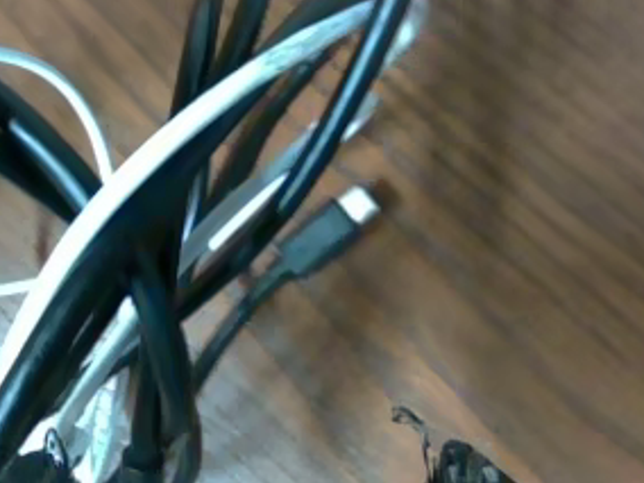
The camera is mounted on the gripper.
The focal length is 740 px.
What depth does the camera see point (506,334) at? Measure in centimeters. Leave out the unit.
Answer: 19.5
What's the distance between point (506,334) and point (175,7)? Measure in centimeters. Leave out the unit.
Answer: 12.8
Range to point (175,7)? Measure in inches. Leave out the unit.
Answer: 8.2
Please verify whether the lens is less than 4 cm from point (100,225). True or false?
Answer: false
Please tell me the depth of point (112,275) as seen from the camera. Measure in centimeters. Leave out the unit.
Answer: 8.4
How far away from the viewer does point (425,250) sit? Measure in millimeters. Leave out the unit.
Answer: 198
